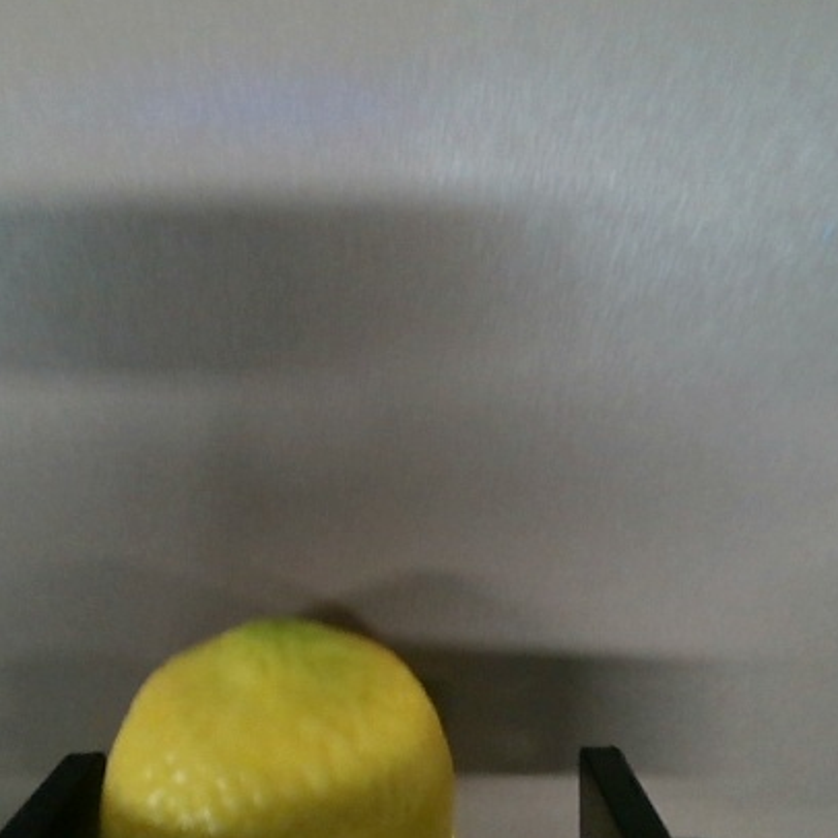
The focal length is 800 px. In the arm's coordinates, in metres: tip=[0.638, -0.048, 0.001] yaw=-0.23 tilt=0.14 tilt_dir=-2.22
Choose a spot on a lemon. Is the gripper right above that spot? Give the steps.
Lemon: at (283, 808)
Going straight down, the gripper lands at: (346, 760)
Gap right in the image ≈ -0.005 m
Gap up in the image ≈ 0.020 m (measured in the arm's xy plane; from this camera angle, the point appears below the landing spot)
Image right, in the arm's axes = (cos(yaw), sin(yaw)) = (cos(-0.23), sin(-0.23)) = (0.974, -0.228)
Image up, in the arm's axes = (-sin(yaw), cos(yaw)) = (0.228, 0.974)
Move = gap right * image right + gap up * image up = -0.005 * (0.974, -0.228) + 0.020 * (0.228, 0.974) = (0.000, 0.021) m
New position = tip + move = (0.638, -0.048) + (0.000, 0.021) = (0.638, -0.027) m
Distance to move = sqrt(0.000^2 + 0.021^2) = 0.021 m
Lined up (within 0.02 m)? 0.021 >= 0.02, so no
